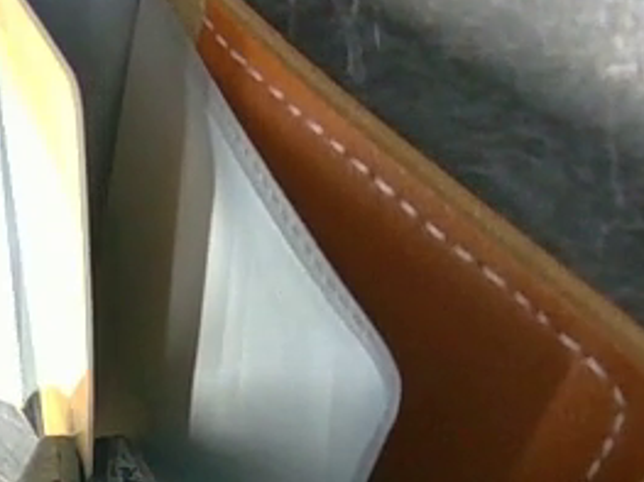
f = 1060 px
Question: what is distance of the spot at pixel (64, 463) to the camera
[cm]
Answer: 12.3 centimetres.

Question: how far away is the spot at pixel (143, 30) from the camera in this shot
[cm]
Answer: 12.0 centimetres.

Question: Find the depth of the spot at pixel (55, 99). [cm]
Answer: 11.7 centimetres.

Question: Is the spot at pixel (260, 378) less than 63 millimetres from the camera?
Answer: Nope.

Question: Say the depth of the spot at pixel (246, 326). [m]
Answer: 0.117 metres.

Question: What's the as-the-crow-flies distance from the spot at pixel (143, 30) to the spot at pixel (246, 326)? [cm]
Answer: 3.5 centimetres.

